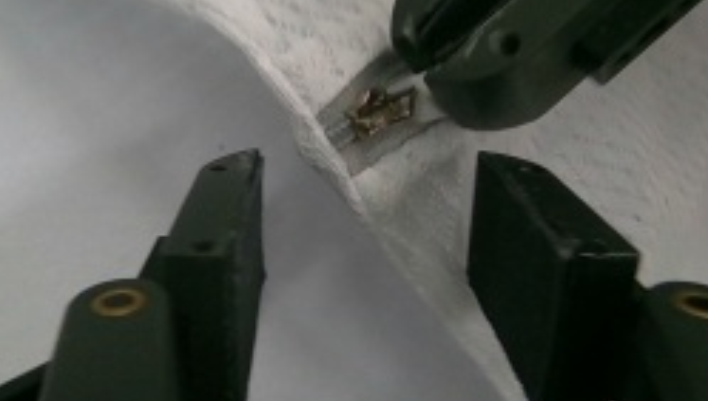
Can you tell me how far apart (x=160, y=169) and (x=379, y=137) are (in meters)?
0.045

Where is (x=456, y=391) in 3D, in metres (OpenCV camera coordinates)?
(0.022, 0.041, 0.135)

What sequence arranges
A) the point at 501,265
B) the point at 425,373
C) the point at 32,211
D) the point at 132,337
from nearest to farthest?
the point at 132,337 < the point at 501,265 < the point at 32,211 < the point at 425,373

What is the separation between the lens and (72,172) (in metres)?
0.117

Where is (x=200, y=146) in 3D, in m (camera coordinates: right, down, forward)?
(-0.033, -0.011, 0.128)

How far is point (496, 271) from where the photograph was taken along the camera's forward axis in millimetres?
92

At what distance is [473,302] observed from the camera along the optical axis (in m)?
0.129

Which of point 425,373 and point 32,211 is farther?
point 425,373

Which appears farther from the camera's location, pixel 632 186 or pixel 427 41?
pixel 632 186

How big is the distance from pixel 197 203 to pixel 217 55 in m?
0.059

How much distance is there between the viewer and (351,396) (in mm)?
126

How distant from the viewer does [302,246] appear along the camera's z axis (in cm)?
13.1

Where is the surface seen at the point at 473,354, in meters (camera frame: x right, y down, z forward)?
(0.026, 0.033, 0.137)

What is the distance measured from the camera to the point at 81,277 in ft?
0.368

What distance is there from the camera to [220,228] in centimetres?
7.9

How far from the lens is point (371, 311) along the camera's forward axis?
0.133m

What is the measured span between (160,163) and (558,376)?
0.085 m

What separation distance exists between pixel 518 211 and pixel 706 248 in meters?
0.125

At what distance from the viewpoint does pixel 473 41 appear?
85 mm

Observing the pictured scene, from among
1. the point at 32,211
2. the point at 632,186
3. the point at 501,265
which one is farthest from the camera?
the point at 632,186

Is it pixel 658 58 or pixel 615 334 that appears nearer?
pixel 615 334

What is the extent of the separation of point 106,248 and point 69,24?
0.160 ft
